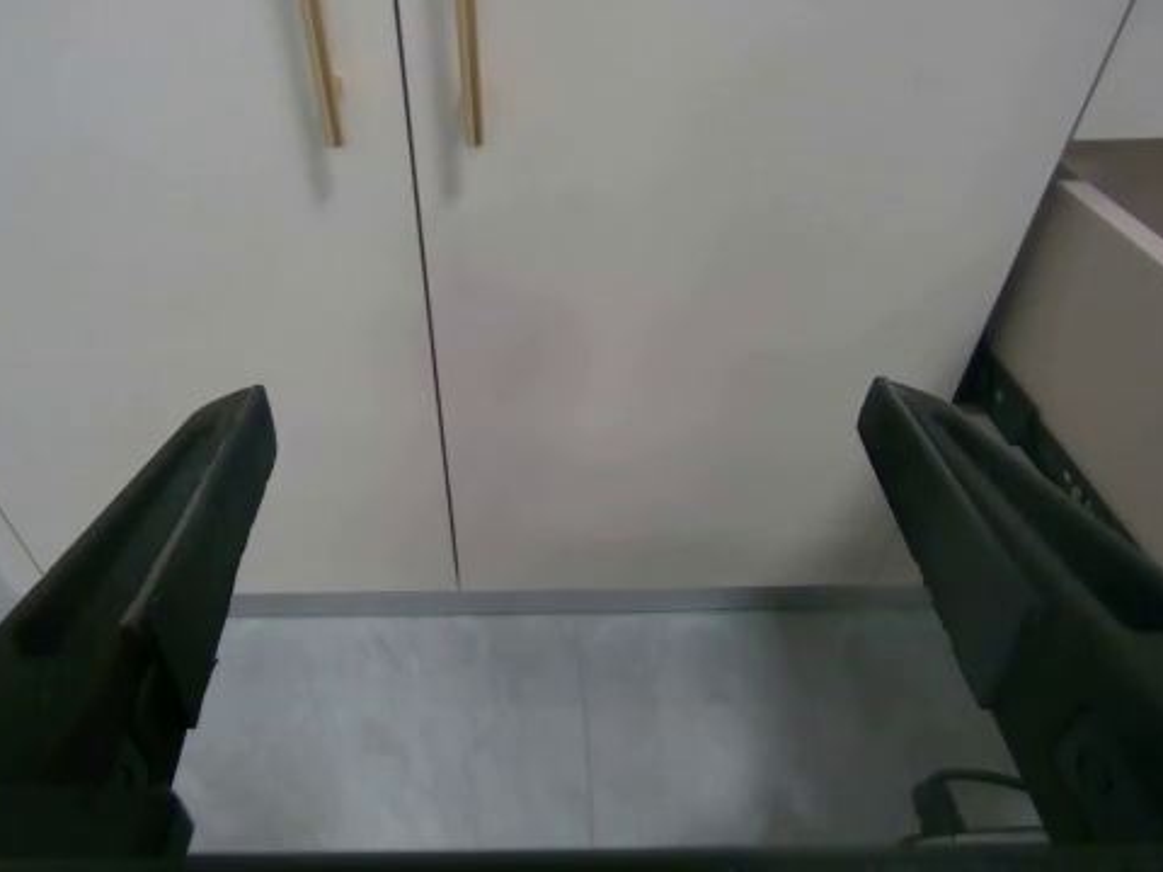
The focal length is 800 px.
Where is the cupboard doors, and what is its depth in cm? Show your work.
Pixel: (543, 291)
Endpoints: (432, 294), (997, 294)
Apparent size = 997 − 432 = 565 px
True size ≈ 38.3 cm
Distance = focal length × true size ÷ apparent size = 800 × 38.3 ÷ 565 = 54.2 cm
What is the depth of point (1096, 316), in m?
0.475
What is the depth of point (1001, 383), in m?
0.568
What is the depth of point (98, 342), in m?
0.556
